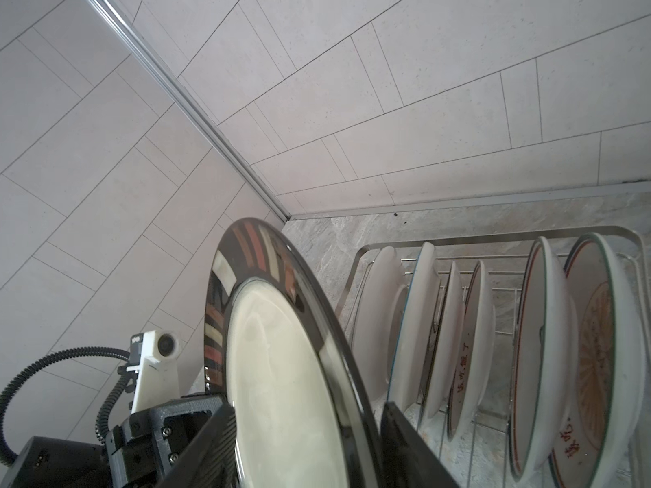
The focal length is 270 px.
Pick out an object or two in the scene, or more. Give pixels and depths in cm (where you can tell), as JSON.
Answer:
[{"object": "plate", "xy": [284, 380]}, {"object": "rack", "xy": [474, 238], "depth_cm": 49.7}]

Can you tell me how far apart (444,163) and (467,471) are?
1.495ft

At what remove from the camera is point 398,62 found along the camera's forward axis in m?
0.453

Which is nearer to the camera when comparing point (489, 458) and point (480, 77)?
point (489, 458)

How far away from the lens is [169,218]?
2.280 ft

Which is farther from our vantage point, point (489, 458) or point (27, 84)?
point (27, 84)

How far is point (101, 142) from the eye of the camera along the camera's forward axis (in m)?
0.594

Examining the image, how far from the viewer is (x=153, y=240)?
66.6cm

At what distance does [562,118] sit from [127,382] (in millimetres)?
637

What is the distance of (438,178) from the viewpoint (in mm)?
584

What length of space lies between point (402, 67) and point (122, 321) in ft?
2.509

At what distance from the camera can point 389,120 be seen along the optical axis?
1.747ft

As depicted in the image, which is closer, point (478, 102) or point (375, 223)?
point (478, 102)

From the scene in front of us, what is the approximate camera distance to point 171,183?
2.290 feet

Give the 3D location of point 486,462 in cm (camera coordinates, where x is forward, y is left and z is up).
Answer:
(31.3, -18.1, -23.2)

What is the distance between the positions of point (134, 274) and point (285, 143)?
48.2 centimetres

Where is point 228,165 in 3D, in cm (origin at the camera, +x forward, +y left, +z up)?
(81.3, 29.7, 21.7)

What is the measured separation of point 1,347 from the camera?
46.7 centimetres
